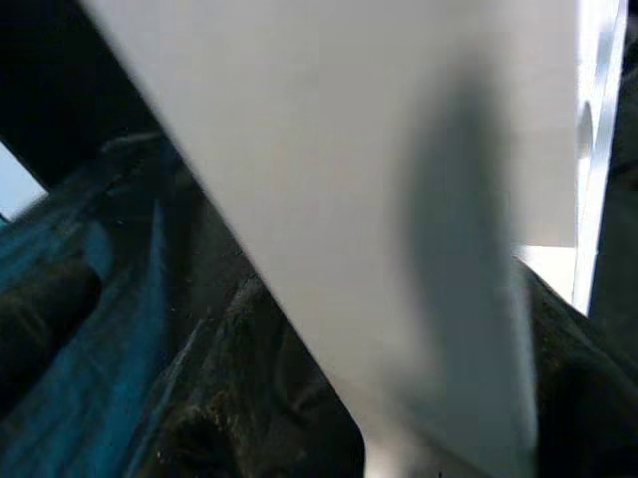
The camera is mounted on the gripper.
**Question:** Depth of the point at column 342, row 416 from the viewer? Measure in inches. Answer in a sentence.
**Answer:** The distance from the camera to the point at column 342, row 416 comes out to 2.6 in.

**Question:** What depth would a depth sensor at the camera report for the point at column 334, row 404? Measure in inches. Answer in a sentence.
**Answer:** From the lens, the point at column 334, row 404 is about 2.6 in away.

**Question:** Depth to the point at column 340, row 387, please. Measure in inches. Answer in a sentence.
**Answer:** The z-distance from the camera to the point at column 340, row 387 is 2.6 in.

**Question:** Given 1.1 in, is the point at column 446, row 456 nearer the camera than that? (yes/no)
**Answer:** No.

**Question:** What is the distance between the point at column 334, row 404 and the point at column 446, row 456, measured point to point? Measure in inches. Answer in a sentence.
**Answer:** In the real scene, the point at column 334, row 404 and the point at column 446, row 456 are separated by 0.8 in, point to point.

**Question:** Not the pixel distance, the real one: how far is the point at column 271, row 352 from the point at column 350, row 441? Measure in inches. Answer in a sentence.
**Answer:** The straight-line distance between the point at column 271, row 352 and the point at column 350, row 441 is 0.8 in.

